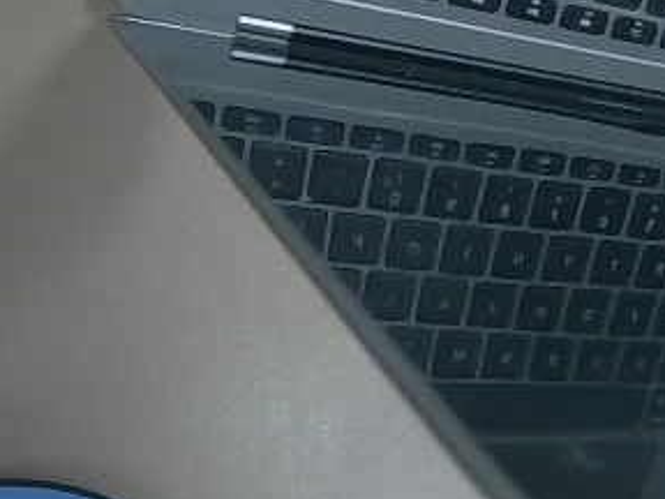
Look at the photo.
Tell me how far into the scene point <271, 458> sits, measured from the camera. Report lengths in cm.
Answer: 34.5 cm
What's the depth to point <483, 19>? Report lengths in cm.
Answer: 30.0 cm
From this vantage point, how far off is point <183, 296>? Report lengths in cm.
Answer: 31.0 cm
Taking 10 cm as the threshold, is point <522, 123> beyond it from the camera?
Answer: Yes
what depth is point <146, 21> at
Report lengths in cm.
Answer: 26.7 cm
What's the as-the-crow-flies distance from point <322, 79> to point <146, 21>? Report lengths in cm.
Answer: 4.8 cm
